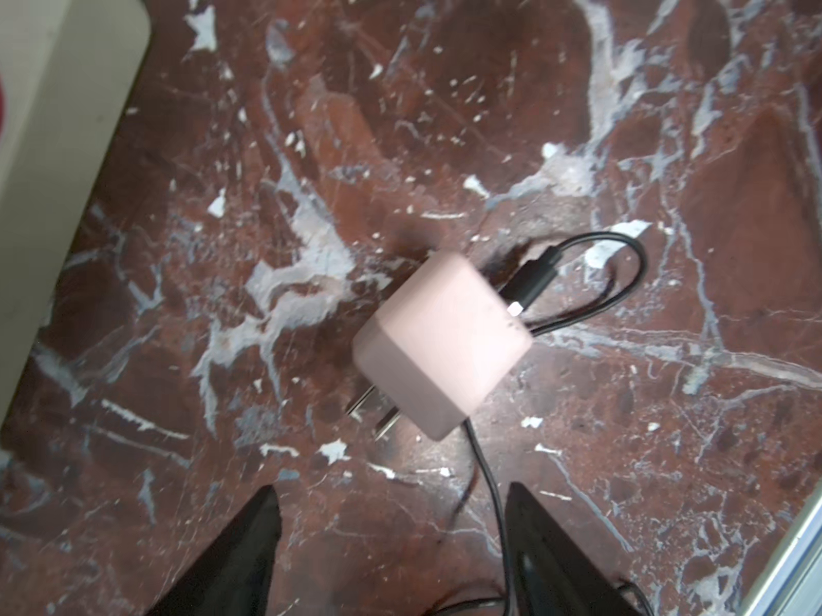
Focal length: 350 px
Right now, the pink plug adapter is 0.04 m from the gripper tips.
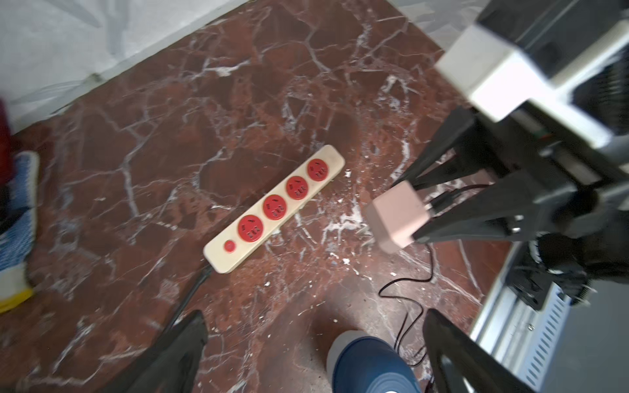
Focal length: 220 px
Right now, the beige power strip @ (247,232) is 0.24 m from the gripper tips.
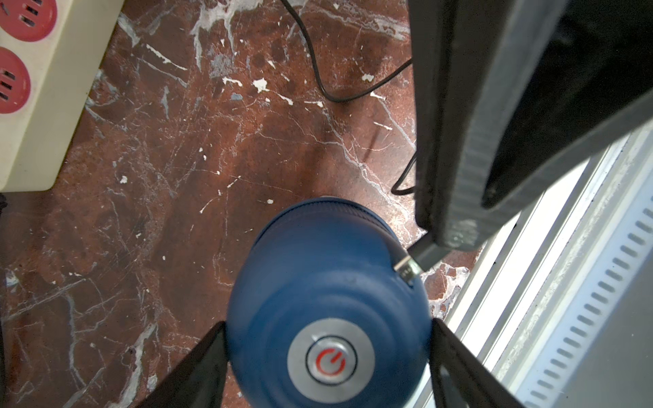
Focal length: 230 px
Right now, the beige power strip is 0.22 m from the gripper tips.
